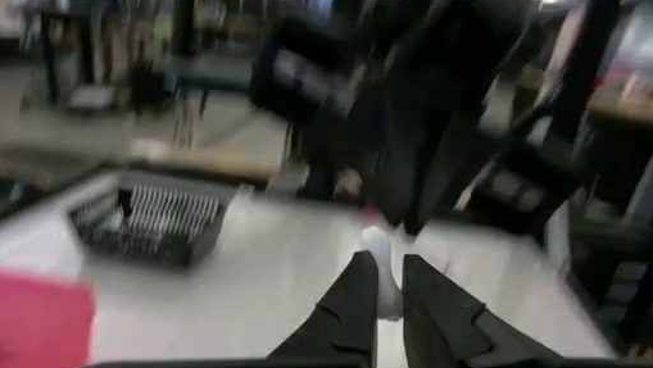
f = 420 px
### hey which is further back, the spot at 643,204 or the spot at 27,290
The spot at 643,204

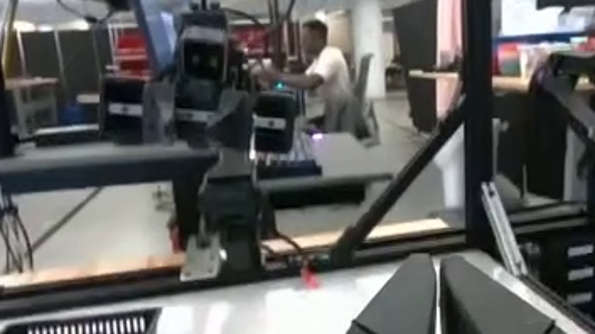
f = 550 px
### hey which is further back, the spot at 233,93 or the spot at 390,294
The spot at 233,93

